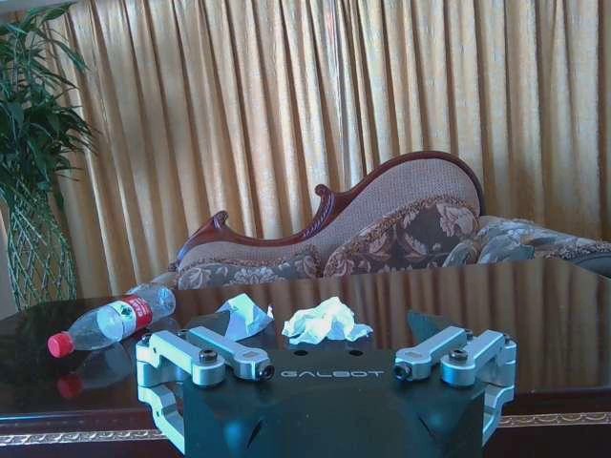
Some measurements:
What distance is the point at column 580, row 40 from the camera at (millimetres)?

2231

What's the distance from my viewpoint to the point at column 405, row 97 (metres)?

2.398

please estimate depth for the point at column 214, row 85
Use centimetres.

247.4

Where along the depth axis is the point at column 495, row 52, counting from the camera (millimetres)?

2297

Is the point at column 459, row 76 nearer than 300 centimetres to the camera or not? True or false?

true

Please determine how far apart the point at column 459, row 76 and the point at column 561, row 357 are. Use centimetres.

234.1

